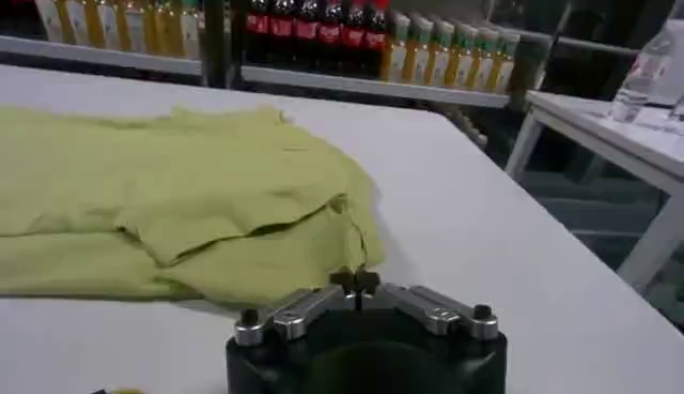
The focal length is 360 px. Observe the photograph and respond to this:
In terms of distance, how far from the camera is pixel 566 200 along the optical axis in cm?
213.6

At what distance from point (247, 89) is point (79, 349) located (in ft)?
3.462

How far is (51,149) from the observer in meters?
0.354

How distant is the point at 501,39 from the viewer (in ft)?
3.701

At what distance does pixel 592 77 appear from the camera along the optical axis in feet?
6.615

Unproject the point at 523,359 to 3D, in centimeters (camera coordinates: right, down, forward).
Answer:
(11.3, 9.9, 22.5)

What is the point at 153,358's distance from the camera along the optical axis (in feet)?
0.617

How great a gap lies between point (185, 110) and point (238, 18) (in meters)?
0.672

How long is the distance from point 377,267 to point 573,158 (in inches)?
101.03

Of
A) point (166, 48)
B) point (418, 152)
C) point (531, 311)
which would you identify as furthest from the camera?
point (166, 48)

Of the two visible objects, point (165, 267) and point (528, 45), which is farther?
point (528, 45)

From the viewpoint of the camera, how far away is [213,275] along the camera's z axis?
0.233 meters

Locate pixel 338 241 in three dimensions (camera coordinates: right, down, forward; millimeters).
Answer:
(-7, 30, 284)

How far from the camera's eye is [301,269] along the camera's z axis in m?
0.255

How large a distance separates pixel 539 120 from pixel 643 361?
0.935 m

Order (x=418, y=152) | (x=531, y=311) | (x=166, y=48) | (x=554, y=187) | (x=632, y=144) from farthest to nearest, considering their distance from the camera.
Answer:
1. (x=554, y=187)
2. (x=166, y=48)
3. (x=632, y=144)
4. (x=418, y=152)
5. (x=531, y=311)

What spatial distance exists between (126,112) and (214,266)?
34.8cm

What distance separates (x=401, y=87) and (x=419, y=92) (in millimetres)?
64

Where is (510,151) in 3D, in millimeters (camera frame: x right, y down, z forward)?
(573, -182, 1232)

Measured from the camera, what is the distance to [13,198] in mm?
278

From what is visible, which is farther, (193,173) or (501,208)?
(501,208)

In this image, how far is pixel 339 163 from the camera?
403 mm

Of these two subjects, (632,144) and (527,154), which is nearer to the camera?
(632,144)
